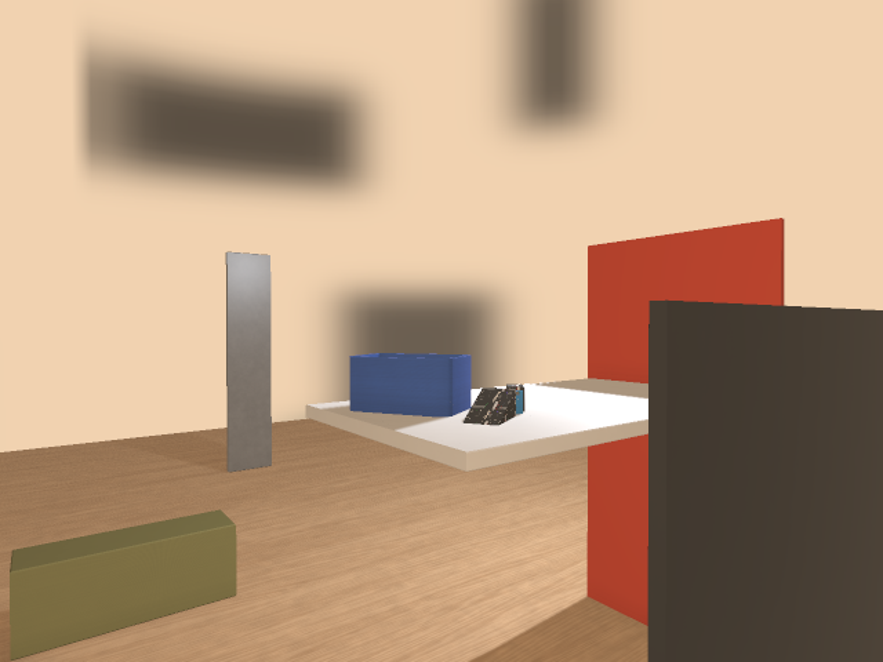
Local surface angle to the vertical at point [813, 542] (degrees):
0°
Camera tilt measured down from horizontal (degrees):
1°
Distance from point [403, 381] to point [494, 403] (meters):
0.198 m
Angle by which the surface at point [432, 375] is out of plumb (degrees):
0°
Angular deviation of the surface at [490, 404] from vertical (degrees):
64°
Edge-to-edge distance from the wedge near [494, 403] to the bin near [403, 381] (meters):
0.048 m
